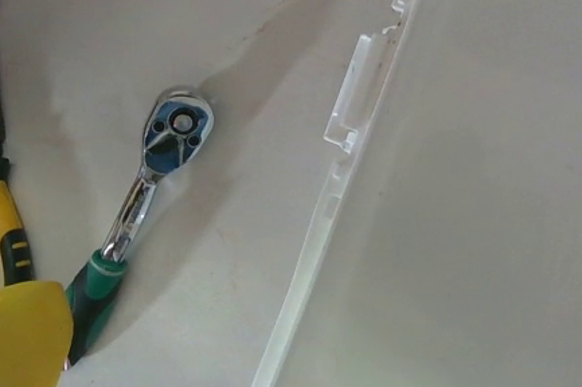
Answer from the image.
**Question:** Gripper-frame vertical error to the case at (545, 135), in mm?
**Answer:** Shift 29 millimetres down.

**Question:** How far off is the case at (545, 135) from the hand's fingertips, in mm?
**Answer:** It's 151 millimetres.

